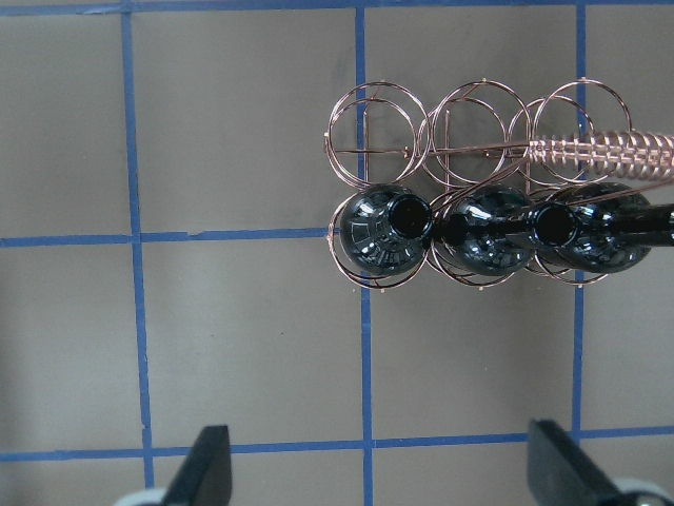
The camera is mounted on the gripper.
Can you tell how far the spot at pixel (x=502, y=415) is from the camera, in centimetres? 55.0 cm
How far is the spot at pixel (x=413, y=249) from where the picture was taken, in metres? 0.358 m
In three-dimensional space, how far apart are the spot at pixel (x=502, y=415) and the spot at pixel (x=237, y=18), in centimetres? 51.9 cm
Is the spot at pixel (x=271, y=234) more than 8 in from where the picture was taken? yes
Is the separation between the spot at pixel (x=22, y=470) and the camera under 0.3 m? no
